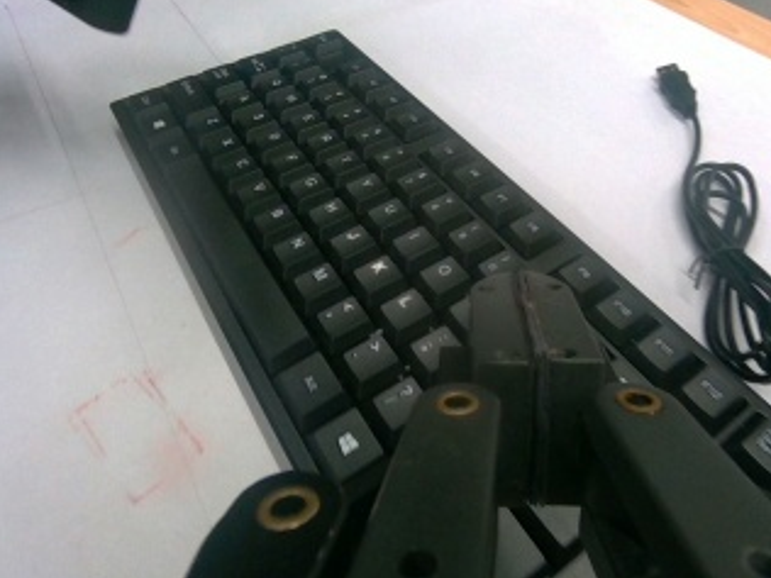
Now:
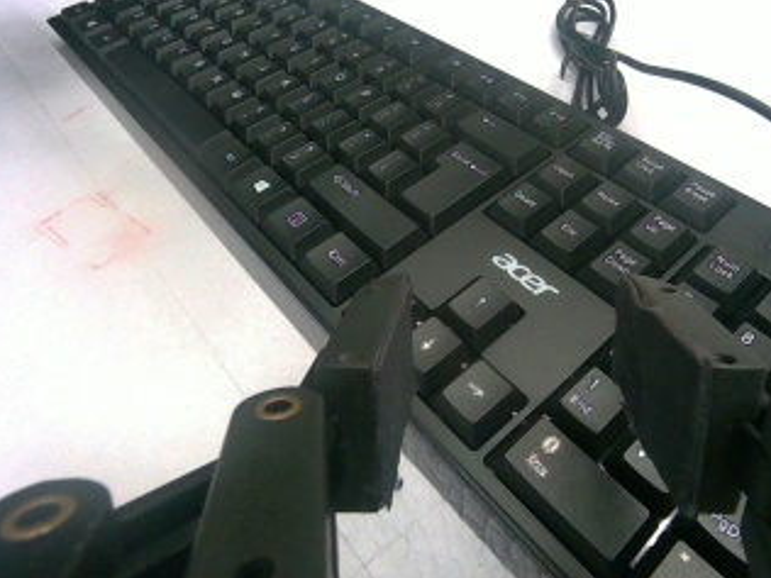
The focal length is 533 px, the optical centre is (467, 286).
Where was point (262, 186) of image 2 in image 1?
[348, 445]
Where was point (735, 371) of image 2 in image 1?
on the gripper
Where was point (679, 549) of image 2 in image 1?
out of view
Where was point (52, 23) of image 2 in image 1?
[115, 109]
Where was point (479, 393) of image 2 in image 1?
out of view
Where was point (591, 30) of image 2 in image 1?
[723, 209]
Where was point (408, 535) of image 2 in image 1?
out of view
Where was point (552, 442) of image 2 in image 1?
out of view
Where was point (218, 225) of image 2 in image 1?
[284, 455]
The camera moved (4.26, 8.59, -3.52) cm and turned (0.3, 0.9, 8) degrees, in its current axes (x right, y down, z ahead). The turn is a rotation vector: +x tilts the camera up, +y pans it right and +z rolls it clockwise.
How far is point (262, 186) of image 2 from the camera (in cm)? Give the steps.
Same point in image 1: (348, 445)
Lens distortion: small
With the camera's turn undone = (348, 445) rotated by (-0.3, -0.9, -8) degrees = (363, 464)
Shift in y = 464 - 186 = 278 px
Pixels from centre = 464 - 286 = 178 px
Depth = (focal length * move down - pixels from centre * move ahead) / shift = (533 * 8.59 - 178 * (-3.52)) / 278 = (4578.47 - (-626.56)) / 278 = 5205.03 / 278 = 18.7 cm
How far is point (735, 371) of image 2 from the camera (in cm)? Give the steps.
Same point in image 1: it moves with the camera, so can't triangulate
Estimated depth ≈ 6.7 cm
